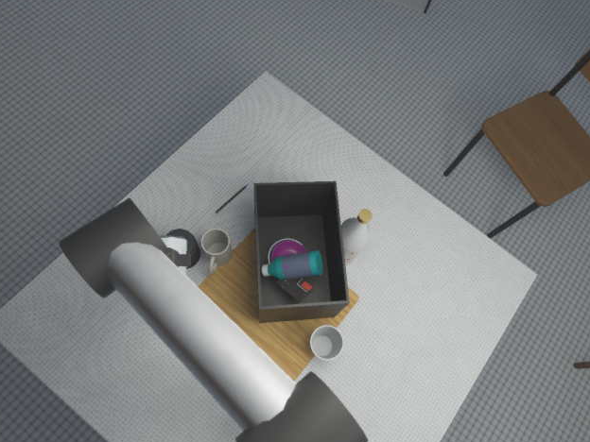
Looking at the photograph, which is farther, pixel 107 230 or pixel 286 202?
pixel 286 202

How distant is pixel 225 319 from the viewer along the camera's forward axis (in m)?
0.548

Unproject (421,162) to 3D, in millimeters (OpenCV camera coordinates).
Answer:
(650, -300, 2271)

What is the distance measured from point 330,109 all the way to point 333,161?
1.059 metres

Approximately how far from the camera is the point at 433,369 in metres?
1.171

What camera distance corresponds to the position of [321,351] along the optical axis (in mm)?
1162

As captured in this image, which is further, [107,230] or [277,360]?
[277,360]

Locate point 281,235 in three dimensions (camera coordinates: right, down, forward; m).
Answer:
(-0.038, 0.041, 1.266)

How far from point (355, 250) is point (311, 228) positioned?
204 mm

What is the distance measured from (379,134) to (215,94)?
866 mm

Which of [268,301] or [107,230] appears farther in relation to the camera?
[268,301]

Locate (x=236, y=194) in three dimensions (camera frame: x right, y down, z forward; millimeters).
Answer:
(-165, -77, 1297)

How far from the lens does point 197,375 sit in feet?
1.703

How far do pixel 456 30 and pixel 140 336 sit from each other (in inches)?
95.94

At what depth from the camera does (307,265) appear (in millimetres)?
1089

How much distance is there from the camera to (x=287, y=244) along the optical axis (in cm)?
121.7

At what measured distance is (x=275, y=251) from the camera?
119.9 cm

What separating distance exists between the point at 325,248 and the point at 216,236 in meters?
0.300

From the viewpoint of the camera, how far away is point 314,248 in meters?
1.259

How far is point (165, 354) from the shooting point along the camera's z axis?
114.0cm

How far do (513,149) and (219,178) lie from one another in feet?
4.043
